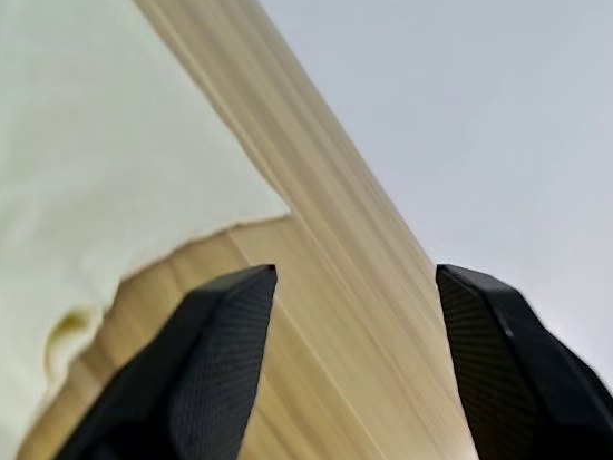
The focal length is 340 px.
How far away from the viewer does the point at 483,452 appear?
0.217 ft

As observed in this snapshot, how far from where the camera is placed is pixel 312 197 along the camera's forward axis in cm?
41.2

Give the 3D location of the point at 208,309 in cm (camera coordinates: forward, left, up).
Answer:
(6.8, 1.9, -1.6)

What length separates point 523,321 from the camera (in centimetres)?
6.2

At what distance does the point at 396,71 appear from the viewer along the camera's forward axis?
53.4 centimetres

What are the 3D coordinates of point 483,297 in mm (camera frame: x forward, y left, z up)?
(68, -37, -14)

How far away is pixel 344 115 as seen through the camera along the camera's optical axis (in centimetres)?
58.5

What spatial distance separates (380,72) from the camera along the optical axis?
54.2 centimetres

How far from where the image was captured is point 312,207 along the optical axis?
0.40m

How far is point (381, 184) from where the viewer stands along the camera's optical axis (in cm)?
60.5

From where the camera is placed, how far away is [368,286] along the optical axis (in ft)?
1.29

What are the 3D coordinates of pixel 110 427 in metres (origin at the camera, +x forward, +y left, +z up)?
(0.050, 0.029, -0.029)
